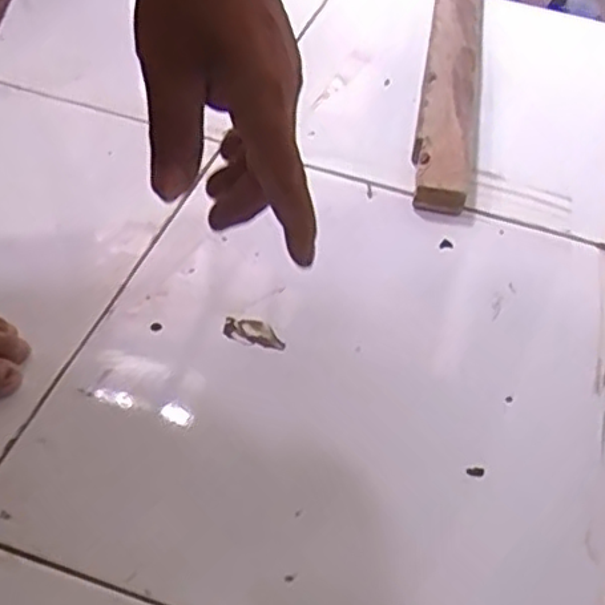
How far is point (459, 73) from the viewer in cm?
77.5

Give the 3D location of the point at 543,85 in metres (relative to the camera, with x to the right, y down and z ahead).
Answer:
(0.305, -0.275, 0.972)

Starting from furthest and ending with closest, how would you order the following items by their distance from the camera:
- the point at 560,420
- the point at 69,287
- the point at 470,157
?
the point at 470,157 → the point at 69,287 → the point at 560,420

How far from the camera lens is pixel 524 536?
0.479 m

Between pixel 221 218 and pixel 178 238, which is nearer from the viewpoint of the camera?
pixel 221 218

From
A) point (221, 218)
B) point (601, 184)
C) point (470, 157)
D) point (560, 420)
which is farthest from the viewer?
point (601, 184)

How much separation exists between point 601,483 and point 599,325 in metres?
0.139

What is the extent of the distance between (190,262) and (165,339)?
0.078 metres

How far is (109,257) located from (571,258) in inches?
15.20

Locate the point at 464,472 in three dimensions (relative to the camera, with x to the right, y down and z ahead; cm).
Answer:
(10.7, 11.2, 50.8)

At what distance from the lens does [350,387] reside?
0.548 m

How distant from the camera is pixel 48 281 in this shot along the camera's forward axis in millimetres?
618

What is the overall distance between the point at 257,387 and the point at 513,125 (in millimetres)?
590

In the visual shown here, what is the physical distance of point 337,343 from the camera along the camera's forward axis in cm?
57.0

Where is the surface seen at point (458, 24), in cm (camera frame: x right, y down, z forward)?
(17.0, -30.3, 84.0)

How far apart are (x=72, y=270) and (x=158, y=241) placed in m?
0.072

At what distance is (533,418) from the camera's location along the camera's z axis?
537mm

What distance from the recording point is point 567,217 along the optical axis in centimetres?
68.2

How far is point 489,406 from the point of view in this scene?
54.0 cm

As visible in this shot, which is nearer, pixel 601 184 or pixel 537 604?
pixel 537 604

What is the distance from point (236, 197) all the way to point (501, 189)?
0.367 metres

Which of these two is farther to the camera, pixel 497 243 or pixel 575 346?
pixel 497 243
